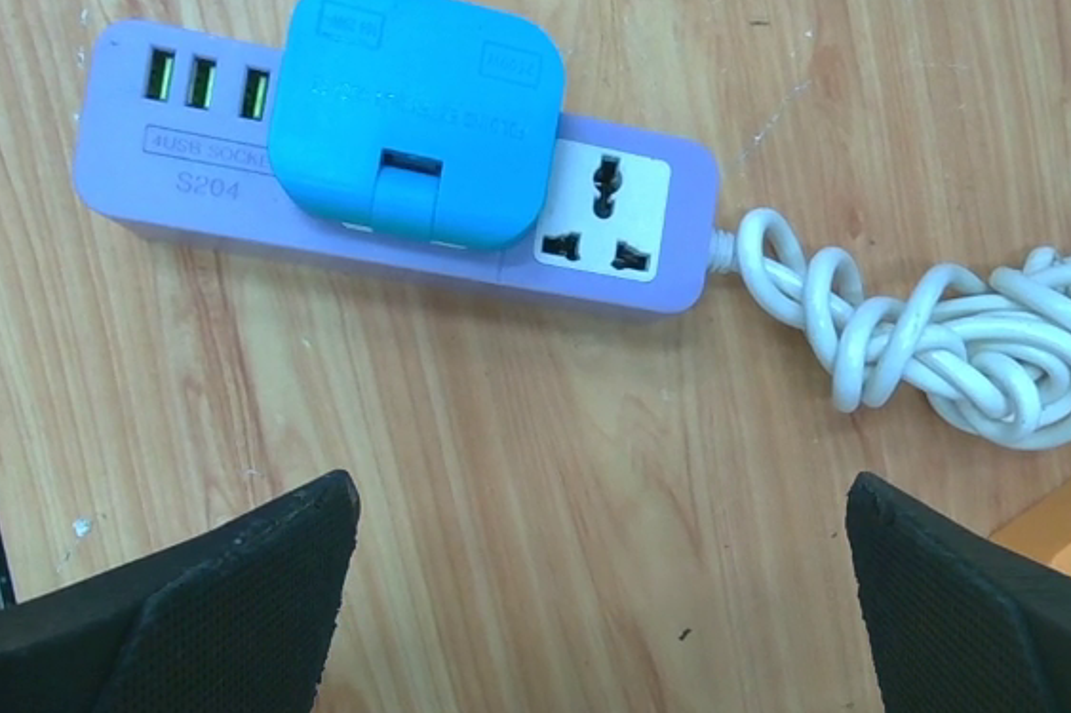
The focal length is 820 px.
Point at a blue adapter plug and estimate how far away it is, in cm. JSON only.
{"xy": [423, 77], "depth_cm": 19.3}
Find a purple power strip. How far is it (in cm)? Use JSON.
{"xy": [172, 160], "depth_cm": 19.6}
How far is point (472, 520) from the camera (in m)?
0.24
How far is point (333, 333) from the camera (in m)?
0.23
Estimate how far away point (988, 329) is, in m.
0.24
